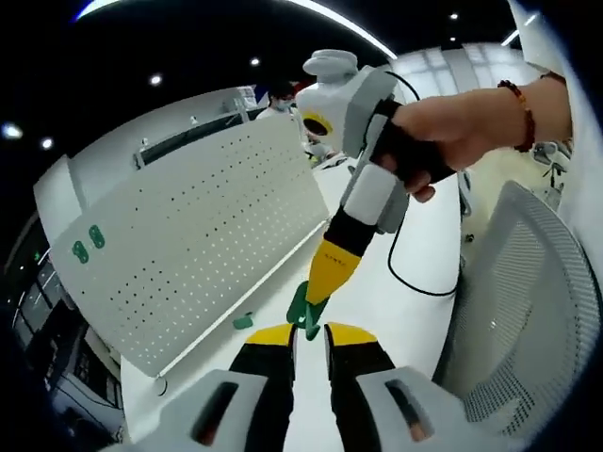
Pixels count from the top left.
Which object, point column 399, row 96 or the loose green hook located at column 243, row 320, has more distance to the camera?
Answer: point column 399, row 96
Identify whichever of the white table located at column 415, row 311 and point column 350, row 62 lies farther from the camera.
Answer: the white table located at column 415, row 311
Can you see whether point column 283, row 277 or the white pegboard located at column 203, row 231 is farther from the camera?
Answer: point column 283, row 277
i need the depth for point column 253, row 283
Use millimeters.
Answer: 469mm
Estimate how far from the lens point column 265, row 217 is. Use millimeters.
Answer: 490mm
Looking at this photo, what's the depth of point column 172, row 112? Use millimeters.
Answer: 2062mm
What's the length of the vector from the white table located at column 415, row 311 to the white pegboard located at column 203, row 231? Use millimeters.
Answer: 417mm
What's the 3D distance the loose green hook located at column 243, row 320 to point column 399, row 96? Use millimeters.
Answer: 6080mm
